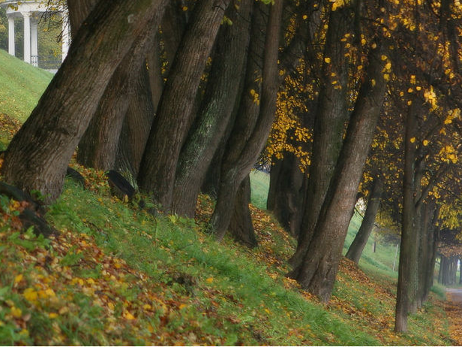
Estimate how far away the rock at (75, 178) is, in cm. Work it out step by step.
Opposite edges: (66, 170), (85, 182)
Physical size ~ 33.9 cm
Apparent size = sqrt((85 - 66)**2 + (182 - 170)**2) = 22 px
Focal length ~ 1460 px
Distance = focal length * physical size / apparent size = 1460 * 33.9 / 22 = 2249.7 cm
